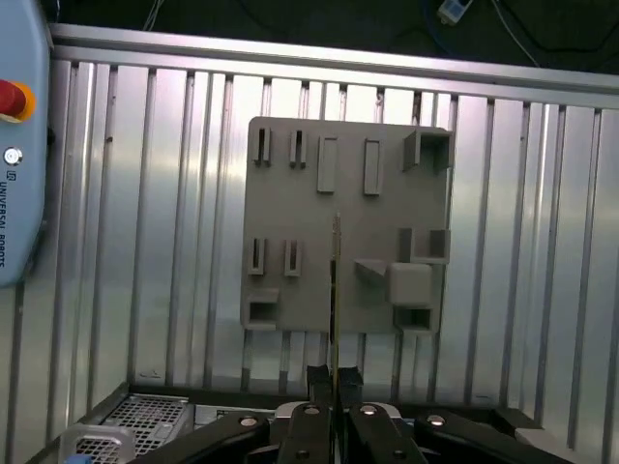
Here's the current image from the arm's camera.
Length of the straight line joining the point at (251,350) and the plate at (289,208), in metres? About 0.153 m apart.
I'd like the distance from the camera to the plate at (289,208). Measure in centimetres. I'd say 38.9 cm.
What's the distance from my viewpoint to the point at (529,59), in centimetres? Approximately 124.8 cm.
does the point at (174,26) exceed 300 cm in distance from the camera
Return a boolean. False
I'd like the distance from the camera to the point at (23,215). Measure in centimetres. Maybe 35.0 cm.
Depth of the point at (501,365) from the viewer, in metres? It's about 0.406 m away.
